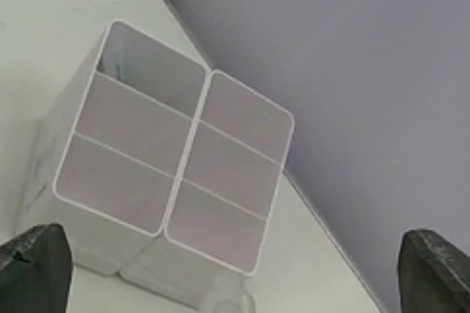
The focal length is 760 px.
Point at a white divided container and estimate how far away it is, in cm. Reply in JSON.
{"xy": [115, 132], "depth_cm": 62.2}
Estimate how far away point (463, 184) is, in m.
0.830
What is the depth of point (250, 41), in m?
0.949
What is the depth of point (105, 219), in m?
0.576
